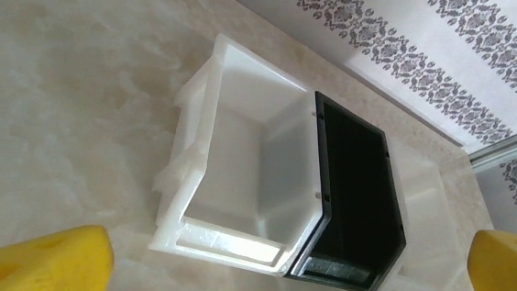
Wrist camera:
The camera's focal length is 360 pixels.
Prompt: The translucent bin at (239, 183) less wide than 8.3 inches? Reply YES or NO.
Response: YES

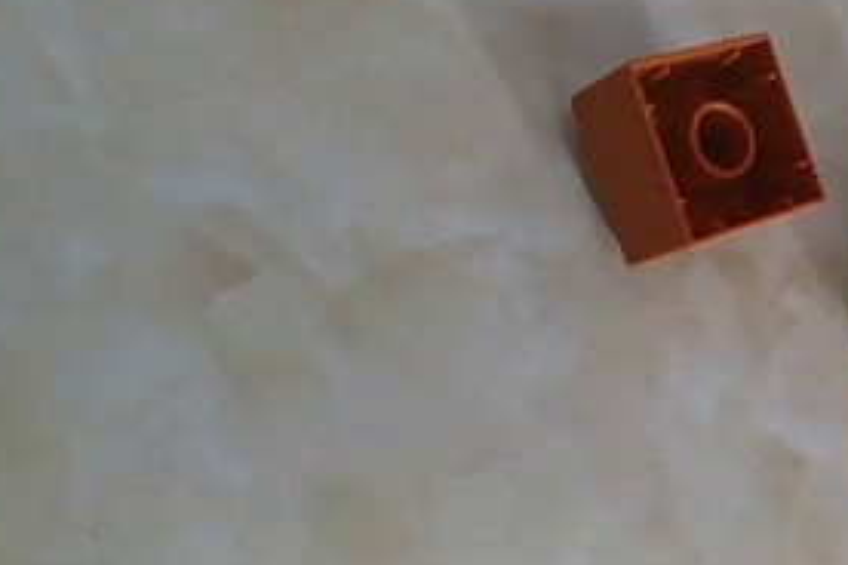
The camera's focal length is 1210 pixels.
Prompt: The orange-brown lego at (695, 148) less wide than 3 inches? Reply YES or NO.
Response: YES

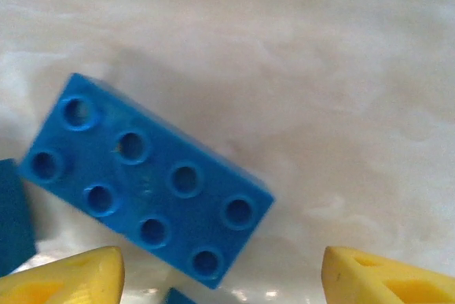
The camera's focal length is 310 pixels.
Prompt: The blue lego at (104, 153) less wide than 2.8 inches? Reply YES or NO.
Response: YES

